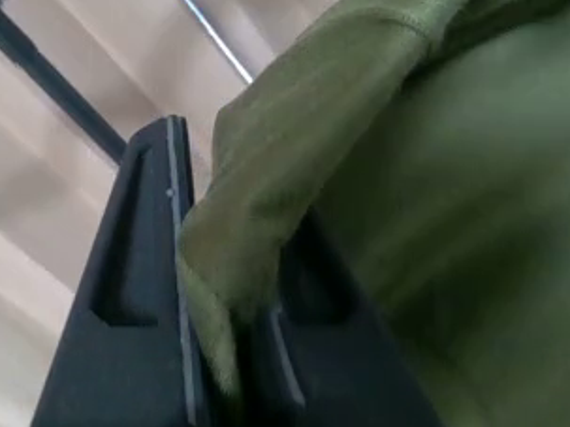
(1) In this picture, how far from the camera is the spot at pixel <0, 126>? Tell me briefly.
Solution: Roughly 63.2 cm.
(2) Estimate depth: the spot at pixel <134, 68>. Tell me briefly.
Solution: Around 65.5 cm.
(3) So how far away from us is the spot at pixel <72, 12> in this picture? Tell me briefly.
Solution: 59.7 cm or so.
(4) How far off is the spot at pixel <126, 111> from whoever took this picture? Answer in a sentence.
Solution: It's 68.8 cm away.
